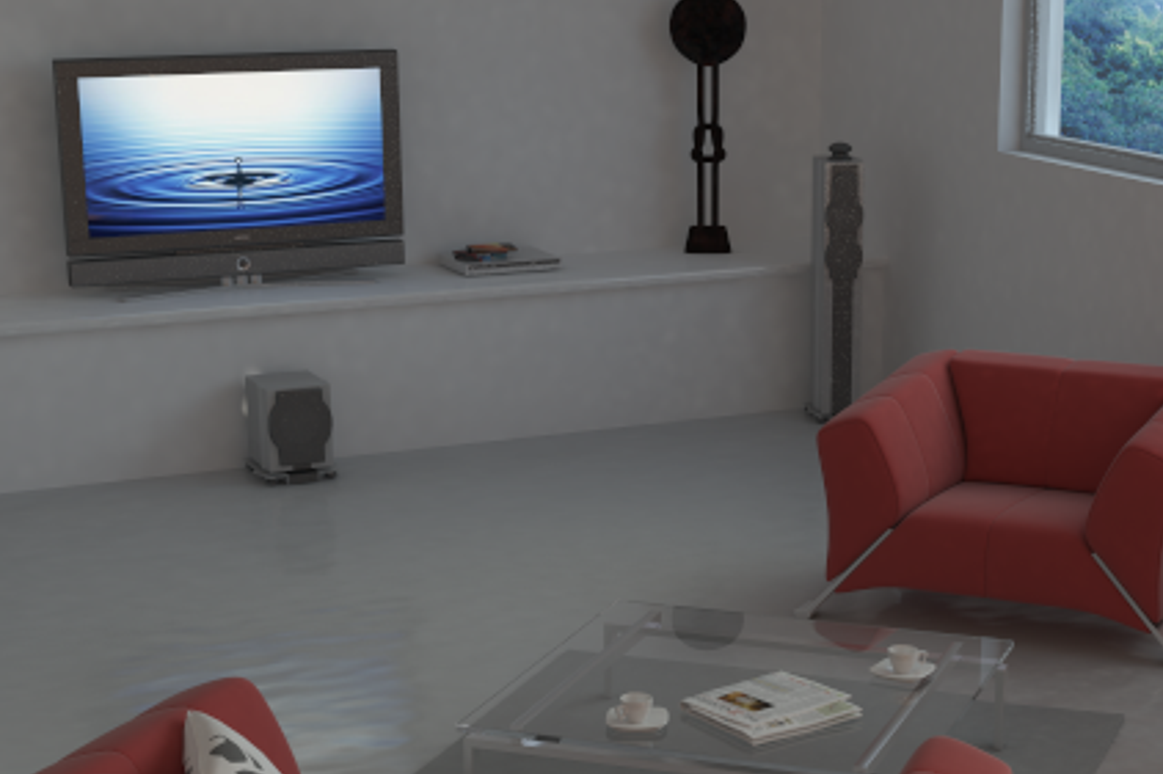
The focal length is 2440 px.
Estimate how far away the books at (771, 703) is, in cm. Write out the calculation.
Opposite edges: (684, 701), (860, 713)
Physical size ≈ 44.1 cm
Size in the image = √((860 − 684)² + (713 − 701)²) = 176 px
Distance = focal length × physical size / size in the image = 2440 × 44.1 / 176 = 611.4 cm
